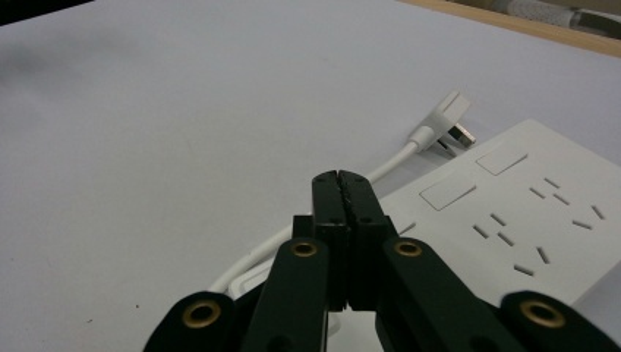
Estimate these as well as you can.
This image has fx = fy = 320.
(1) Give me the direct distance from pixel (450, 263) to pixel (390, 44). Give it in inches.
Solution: 10.3 in.
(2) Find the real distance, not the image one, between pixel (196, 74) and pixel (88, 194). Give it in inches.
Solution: 6.1 in.
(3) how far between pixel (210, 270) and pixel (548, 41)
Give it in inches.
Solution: 15.3 in.
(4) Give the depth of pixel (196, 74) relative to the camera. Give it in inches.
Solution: 12.2 in.
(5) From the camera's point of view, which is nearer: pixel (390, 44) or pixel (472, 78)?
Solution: Pixel (472, 78).
